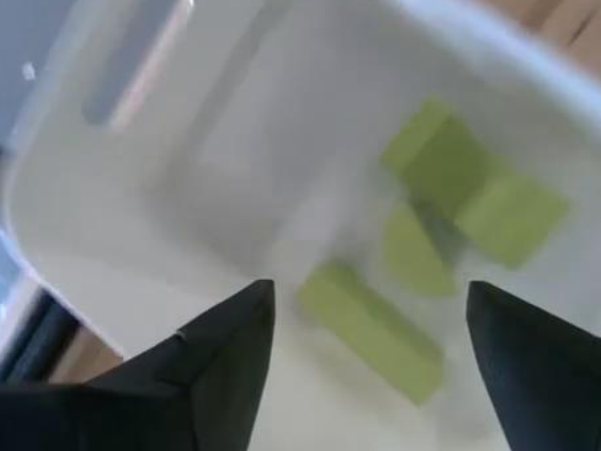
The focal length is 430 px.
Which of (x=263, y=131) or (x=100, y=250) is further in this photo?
(x=263, y=131)

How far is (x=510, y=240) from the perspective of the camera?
0.151m

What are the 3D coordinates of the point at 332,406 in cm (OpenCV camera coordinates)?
(1.2, 7.0, 16.4)

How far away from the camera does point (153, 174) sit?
0.189 meters

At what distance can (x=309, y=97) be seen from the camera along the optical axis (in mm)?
183

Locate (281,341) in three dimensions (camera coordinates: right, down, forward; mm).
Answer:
(-8, 51, 191)

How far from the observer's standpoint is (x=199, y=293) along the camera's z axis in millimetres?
169

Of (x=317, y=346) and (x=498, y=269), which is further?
(x=317, y=346)

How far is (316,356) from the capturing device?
7.59 inches

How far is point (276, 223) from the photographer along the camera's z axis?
19.2 centimetres

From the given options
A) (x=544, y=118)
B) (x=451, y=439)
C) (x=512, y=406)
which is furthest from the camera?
(x=451, y=439)

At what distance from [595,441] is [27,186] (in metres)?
0.160

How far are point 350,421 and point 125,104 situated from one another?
14.4 cm

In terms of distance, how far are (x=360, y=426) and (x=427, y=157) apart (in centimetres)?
10.5

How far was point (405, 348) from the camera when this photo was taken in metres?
0.147

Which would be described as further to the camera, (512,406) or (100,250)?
(100,250)

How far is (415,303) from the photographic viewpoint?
176mm

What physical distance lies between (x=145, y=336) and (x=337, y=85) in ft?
0.393

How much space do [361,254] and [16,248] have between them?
0.395 feet

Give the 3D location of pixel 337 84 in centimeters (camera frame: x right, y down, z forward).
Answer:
(1.6, -5.9, 17.9)

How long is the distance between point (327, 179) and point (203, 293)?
0.224 ft

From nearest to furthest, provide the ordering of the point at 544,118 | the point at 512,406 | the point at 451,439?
the point at 512,406
the point at 544,118
the point at 451,439

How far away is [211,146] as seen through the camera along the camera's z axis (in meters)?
0.197
